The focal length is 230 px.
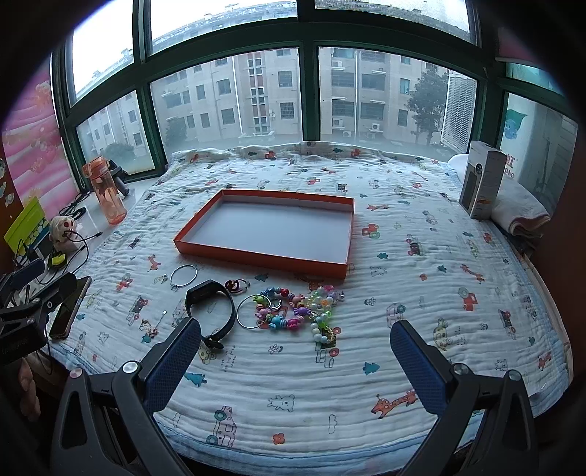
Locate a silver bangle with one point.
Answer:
(183,274)

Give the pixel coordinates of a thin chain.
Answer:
(152, 326)

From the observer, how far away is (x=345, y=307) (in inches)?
11.29

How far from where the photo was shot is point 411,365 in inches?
3.12

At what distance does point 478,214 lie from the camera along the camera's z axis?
1.356 feet

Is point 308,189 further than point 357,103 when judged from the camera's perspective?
No

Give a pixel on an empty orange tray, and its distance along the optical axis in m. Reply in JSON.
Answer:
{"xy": [256, 258], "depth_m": 0.338}

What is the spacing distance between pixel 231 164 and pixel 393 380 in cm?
71.2

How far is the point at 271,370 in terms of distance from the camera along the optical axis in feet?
0.74

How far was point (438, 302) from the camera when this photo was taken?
27.3 centimetres

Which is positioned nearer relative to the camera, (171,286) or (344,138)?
(171,286)

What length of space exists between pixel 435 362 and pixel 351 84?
75.6cm

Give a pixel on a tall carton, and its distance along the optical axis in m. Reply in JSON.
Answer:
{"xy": [482, 183], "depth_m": 0.362}

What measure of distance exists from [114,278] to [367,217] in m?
0.54

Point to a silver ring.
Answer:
(253, 311)

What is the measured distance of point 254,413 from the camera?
0.18 m

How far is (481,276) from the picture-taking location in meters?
0.29

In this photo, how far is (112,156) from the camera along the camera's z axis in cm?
76.0

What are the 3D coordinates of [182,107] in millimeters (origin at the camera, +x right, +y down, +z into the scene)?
(-412, -542, 629)

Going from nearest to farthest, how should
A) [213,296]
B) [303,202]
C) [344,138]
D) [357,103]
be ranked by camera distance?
[213,296] → [303,202] → [357,103] → [344,138]

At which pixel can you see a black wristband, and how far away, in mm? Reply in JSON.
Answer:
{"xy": [212, 309], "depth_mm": 293}

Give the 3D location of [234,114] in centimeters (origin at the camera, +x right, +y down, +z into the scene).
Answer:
(-20.8, -48.2, 65.3)

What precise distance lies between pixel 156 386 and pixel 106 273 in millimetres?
459
